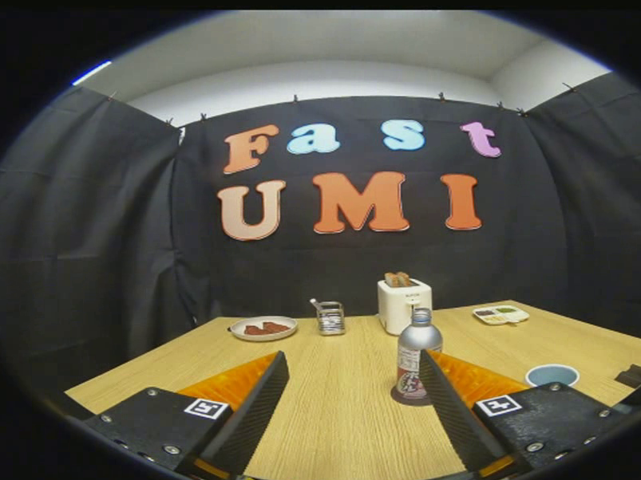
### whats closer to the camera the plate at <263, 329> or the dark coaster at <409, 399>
The dark coaster

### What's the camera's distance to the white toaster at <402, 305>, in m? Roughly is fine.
~0.58 m

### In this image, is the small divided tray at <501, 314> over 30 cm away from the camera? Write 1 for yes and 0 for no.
1

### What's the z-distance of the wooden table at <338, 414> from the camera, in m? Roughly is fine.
~0.28 m

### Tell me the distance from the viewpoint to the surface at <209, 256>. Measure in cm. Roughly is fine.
~93 cm

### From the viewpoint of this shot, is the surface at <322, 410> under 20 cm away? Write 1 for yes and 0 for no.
0

